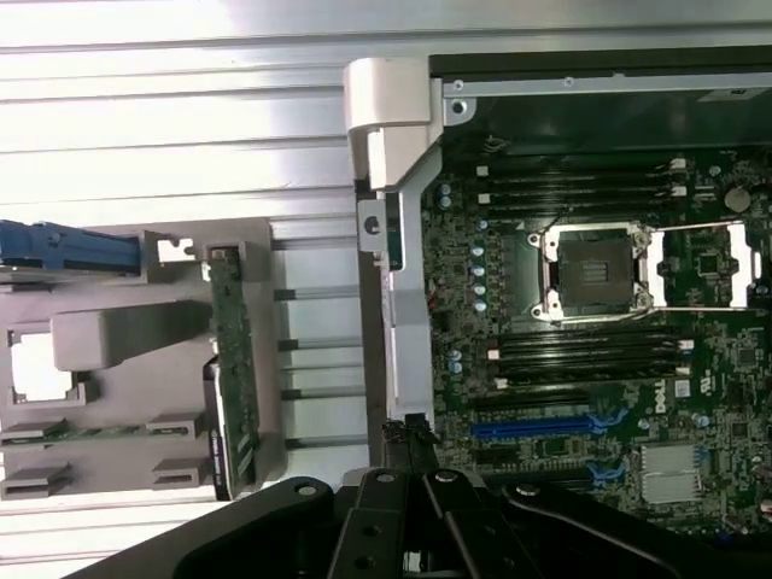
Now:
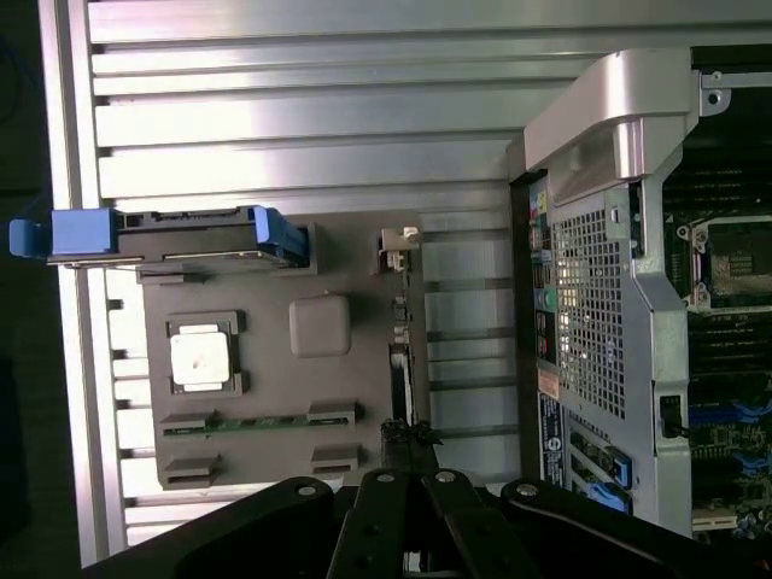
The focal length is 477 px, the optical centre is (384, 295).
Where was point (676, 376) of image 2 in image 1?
[419, 394]
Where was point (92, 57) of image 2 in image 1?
out of view
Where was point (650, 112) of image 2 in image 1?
[388, 122]
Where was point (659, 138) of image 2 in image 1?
[400, 148]
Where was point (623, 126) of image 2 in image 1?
[370, 135]
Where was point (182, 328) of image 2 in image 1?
[24, 337]
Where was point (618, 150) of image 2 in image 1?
[369, 160]
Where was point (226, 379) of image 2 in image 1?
[69, 388]
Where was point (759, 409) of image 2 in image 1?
[608, 420]
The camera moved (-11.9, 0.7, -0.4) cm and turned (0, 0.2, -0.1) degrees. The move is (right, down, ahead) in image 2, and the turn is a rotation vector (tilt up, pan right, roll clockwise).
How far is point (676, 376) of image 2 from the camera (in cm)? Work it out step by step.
Same point in image 1: (419, 394)
Lens distortion: small
Without the rotation = (419, 394) rotated by (0, -0.2, 0.1) degrees = (417, 394)
Parallax in x = 417 - 676 = -259 px
Pixels from centre = 417 - 384 = 33 px
Depth = (focal length * move right - pixels from centre * move ahead) / parallax = (477 * (-11.9) - 33 * (-0.4)) / (-259) = (-5676.3 - (-13.2)) / (-259) = -5663.1 / (-259) = 21.9 cm
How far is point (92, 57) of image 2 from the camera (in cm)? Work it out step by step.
Same point in image 1: out of view, so can't triangulate
Depth ≈ 37.1 cm
